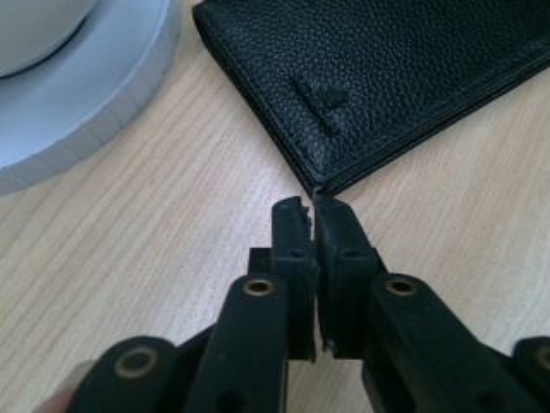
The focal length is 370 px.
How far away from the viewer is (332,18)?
0.476 ft

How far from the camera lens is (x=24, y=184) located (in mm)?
138

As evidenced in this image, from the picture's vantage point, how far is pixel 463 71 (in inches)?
5.33

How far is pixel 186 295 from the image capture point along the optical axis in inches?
4.93

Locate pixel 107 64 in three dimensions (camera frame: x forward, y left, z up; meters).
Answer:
(0.142, 0.065, 0.055)

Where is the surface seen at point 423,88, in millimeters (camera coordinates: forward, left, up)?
(134, -53, 42)

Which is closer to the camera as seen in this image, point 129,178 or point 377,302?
point 377,302

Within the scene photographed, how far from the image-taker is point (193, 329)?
0.399ft

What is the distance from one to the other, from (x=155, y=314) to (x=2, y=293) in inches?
2.16

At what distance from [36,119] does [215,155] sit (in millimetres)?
67

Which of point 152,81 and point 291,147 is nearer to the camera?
point 291,147

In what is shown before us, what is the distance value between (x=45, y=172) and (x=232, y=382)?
0.407ft

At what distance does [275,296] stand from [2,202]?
125 millimetres

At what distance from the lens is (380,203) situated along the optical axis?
13.5 cm

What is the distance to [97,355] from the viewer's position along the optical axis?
119 millimetres

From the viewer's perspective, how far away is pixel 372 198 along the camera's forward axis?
13.6cm
